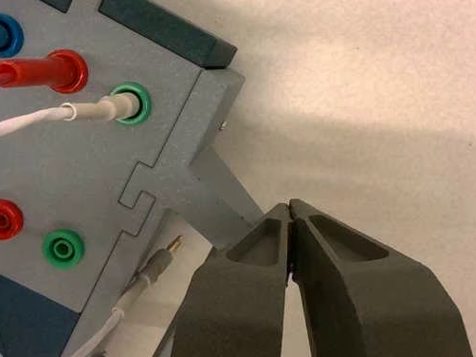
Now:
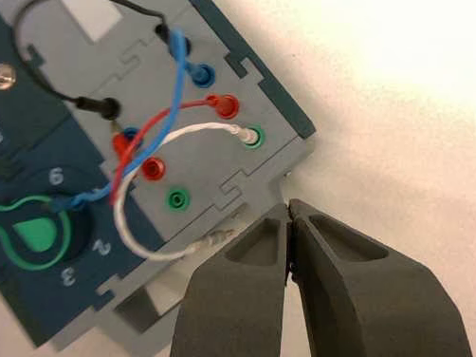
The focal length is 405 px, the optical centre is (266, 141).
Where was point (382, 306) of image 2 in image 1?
on the gripper
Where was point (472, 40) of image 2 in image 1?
out of view
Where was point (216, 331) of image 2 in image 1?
on the gripper
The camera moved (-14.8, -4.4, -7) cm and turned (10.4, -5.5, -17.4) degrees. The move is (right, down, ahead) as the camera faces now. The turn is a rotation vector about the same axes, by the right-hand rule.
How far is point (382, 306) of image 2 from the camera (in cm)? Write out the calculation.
In image 1: it moves with the camera, so can't triangulate
Estimated depth: about 7.2 cm
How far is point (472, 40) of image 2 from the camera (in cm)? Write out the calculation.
In image 1: out of view, so can't triangulate
Estimated depth: about 28.7 cm
